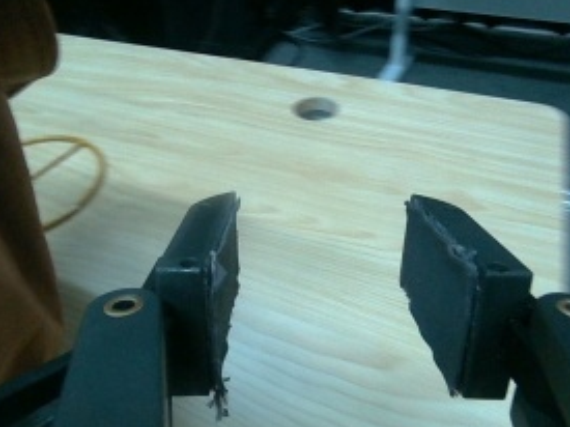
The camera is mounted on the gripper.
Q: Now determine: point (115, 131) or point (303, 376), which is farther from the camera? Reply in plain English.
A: Point (115, 131) is deeper.
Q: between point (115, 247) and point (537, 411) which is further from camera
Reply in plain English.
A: Point (115, 247) is further.
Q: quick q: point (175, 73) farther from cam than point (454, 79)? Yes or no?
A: No.
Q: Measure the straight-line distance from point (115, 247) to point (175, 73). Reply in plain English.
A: Around 12.0 in, point to point.
